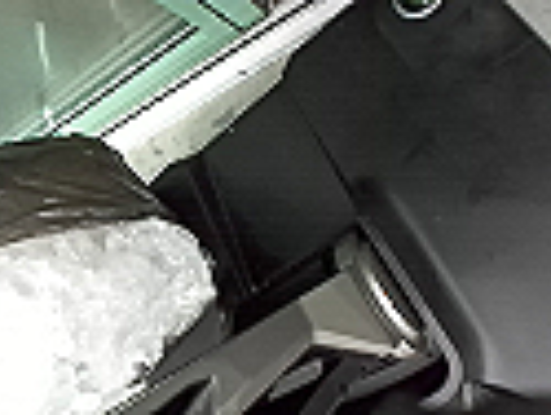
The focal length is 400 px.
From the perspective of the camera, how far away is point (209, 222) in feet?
1.888

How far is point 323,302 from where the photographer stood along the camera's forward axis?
0.316m

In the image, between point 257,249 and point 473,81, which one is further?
point 257,249

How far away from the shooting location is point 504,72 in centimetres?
37.9

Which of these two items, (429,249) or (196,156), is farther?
(196,156)

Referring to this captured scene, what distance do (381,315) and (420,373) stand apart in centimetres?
8.0

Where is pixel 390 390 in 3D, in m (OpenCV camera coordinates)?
(0.113, 0.181, 0.390)

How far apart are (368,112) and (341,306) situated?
23.0 centimetres

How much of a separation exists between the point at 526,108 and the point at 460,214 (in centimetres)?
11.5

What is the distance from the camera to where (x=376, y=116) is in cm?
44.1

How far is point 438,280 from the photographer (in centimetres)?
41.6

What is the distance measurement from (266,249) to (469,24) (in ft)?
1.136

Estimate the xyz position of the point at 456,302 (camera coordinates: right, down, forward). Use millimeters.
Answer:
(187, 99, 406)

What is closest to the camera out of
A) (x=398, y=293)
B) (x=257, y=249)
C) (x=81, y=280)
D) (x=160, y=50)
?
(x=81, y=280)

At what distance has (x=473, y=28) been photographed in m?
0.394

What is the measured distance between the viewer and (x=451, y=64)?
0.402 meters

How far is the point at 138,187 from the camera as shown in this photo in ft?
1.425

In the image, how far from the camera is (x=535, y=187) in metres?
0.351

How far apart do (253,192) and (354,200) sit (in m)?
0.151

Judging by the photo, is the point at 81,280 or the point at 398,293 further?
the point at 398,293

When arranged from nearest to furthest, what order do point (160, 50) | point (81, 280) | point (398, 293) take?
point (81, 280), point (398, 293), point (160, 50)

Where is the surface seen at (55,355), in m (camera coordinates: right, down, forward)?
(-0.149, 0.101, 0.277)

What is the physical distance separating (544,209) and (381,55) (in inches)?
9.16
